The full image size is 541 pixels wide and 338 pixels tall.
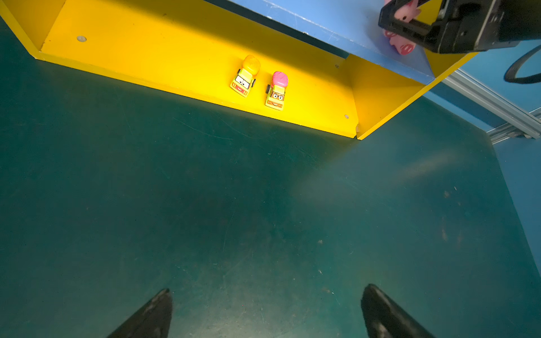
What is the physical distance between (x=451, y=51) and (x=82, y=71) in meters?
0.384

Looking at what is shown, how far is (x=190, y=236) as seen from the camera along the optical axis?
0.224 meters

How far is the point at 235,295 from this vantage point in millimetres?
221

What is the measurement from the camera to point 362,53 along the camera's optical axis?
22.3 cm

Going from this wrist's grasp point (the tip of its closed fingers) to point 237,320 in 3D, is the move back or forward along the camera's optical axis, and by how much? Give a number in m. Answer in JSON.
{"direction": "forward", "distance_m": 0.120}

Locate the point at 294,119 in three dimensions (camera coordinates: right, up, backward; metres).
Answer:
(0.049, 0.106, -0.327)

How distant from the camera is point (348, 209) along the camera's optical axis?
1.042 ft

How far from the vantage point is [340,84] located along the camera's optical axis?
396 millimetres

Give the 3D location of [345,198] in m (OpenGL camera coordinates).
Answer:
(0.135, -0.021, -0.322)

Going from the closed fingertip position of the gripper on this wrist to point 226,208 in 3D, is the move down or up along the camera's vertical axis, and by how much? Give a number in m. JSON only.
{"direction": "up", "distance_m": 0.023}

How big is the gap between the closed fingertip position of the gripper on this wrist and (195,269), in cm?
15.0

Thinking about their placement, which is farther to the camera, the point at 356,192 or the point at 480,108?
the point at 480,108

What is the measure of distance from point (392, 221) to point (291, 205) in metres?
0.205

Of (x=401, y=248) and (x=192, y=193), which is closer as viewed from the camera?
(x=192, y=193)

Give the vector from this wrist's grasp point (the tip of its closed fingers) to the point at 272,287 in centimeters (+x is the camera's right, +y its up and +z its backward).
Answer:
(0.8, -6.8, -14.4)

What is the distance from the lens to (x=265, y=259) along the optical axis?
246mm

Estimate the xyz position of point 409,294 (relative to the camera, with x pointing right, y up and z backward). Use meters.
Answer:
(0.234, -0.164, -0.307)

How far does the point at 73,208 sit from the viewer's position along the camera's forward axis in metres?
0.195

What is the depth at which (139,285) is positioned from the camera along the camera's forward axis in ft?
0.637

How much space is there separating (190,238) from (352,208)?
25.6 centimetres

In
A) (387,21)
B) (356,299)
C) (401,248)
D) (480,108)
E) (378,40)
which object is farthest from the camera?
(480,108)

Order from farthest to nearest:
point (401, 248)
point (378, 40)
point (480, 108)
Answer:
point (480, 108), point (401, 248), point (378, 40)

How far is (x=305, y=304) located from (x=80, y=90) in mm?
377

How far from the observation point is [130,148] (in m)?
0.231

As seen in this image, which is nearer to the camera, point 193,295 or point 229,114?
point 193,295

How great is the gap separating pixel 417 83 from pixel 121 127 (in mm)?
407

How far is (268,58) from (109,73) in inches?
9.54
